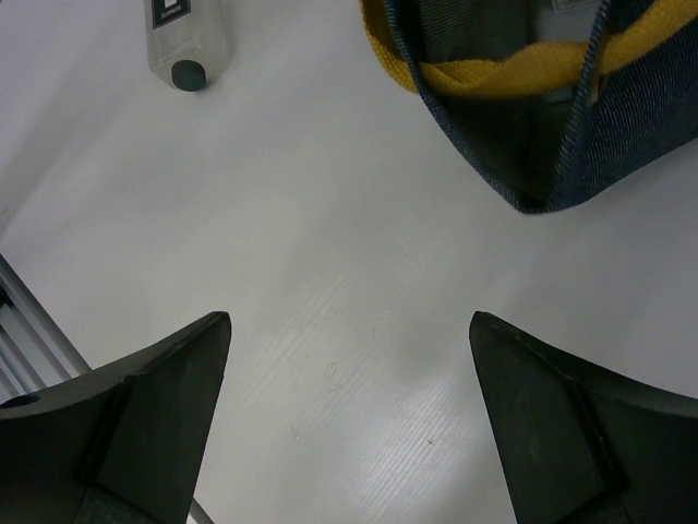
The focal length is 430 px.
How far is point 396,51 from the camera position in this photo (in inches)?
7.05

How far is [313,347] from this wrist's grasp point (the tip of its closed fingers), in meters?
0.244

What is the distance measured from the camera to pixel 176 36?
0.453 meters

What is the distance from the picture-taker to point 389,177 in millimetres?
394

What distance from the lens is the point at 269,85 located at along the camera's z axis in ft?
1.500

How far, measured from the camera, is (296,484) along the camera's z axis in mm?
365

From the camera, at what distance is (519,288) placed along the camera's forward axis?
13.45 inches

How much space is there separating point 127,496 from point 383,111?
386mm

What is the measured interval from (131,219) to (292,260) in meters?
0.212

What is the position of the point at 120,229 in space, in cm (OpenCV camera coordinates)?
(-26.5, -4.2, 48.2)

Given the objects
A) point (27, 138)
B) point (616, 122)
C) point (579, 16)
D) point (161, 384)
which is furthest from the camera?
point (27, 138)

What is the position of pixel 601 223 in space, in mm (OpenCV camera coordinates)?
(195, -34, 333)

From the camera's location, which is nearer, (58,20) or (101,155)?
(101,155)

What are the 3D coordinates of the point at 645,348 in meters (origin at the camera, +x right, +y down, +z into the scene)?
(0.212, 0.060, 0.308)

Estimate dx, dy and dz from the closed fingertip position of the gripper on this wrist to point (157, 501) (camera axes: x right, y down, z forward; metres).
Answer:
(-0.043, 0.034, -0.053)

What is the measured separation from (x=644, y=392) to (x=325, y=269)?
32.8 centimetres

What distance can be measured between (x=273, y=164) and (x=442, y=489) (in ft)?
1.094

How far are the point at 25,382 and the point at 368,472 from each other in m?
0.408

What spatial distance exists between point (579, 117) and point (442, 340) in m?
0.233

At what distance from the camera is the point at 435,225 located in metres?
0.372

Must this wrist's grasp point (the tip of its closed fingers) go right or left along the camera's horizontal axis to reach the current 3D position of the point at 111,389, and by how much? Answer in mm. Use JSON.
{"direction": "left", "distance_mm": 45}

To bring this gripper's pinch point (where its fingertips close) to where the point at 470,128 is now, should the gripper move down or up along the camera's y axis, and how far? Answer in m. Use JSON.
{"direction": "up", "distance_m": 0.072}

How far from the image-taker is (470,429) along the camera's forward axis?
33.2 centimetres

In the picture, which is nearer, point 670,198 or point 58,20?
point 670,198

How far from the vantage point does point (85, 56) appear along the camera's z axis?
56.1 centimetres

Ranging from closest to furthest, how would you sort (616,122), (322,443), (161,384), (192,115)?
1. (161,384)
2. (616,122)
3. (322,443)
4. (192,115)

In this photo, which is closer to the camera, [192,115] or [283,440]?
[283,440]
